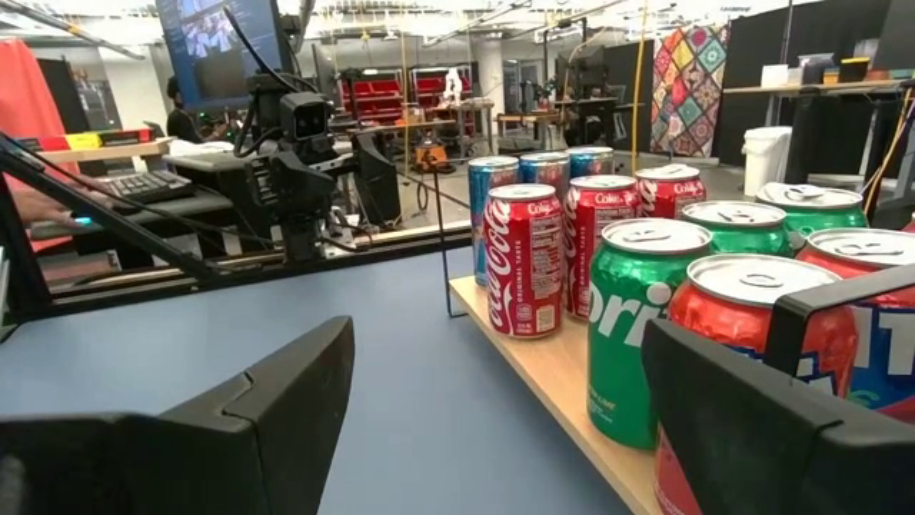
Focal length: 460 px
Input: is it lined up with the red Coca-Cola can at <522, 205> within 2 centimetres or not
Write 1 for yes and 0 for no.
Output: 0
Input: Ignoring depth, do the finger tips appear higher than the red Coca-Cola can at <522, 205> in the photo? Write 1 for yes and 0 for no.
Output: 0.
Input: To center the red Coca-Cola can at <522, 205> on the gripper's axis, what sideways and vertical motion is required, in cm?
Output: Right by 3.5 centimetres / down by 3.2 centimetres.
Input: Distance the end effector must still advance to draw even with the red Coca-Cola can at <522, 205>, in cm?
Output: Roughly 26.0 centimetres.
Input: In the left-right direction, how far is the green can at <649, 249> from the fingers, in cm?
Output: Right by 7.9 centimetres.
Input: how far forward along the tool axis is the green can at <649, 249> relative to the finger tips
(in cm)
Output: Roughly 11.5 centimetres.
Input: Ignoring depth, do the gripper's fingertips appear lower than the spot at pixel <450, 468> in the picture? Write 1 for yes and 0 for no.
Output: 0.
